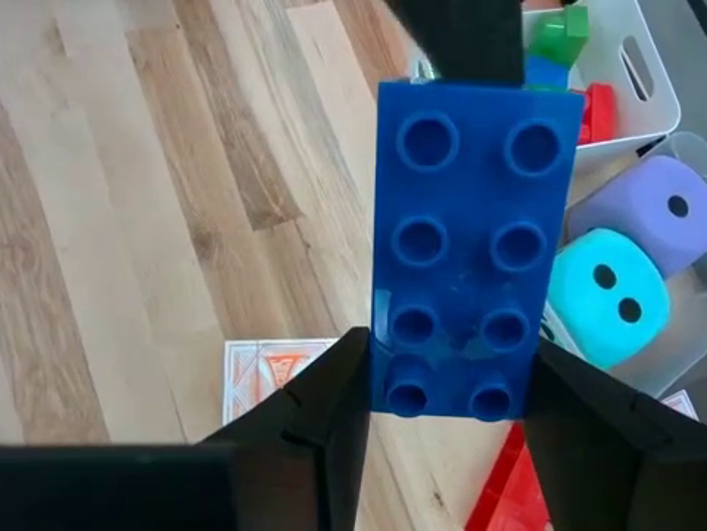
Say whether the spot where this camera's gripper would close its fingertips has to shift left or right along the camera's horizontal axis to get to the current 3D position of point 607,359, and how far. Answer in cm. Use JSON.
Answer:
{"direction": "right", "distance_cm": 14.6}

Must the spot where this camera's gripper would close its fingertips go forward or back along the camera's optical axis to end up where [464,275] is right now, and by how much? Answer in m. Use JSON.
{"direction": "back", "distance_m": 0.022}

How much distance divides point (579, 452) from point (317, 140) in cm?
35.9

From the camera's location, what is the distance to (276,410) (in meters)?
0.068

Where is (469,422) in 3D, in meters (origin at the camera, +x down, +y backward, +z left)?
(0.120, -0.357, -0.089)

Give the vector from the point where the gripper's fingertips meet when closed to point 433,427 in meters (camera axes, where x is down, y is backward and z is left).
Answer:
(0.102, -0.246, -0.040)

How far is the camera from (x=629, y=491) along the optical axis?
5.8cm

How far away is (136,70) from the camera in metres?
0.395

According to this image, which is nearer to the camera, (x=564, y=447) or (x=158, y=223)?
(x=564, y=447)

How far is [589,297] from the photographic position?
0.300 meters

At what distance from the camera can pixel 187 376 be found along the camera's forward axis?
34.4 cm

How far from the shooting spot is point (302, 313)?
363 millimetres

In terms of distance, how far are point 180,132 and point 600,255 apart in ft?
1.070

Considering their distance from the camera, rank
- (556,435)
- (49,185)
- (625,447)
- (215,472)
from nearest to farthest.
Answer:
(215,472)
(625,447)
(556,435)
(49,185)

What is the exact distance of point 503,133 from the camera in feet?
0.248

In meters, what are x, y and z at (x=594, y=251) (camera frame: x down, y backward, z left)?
(-0.009, -0.310, -0.164)

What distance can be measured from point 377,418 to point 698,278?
0.307 m

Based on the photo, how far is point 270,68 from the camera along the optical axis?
0.409m

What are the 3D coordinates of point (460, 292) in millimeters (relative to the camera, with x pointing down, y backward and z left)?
(5, -87, -20)

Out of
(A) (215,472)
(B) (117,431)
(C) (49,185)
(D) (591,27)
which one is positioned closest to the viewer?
(A) (215,472)

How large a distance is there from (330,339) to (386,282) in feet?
0.859

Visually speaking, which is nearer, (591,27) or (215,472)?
(215,472)

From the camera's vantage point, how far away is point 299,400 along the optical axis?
71mm

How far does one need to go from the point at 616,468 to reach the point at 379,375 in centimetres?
4.5

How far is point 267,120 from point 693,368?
37.2cm

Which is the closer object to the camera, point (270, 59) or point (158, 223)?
point (158, 223)

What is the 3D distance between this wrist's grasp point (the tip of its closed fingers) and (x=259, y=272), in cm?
27.5
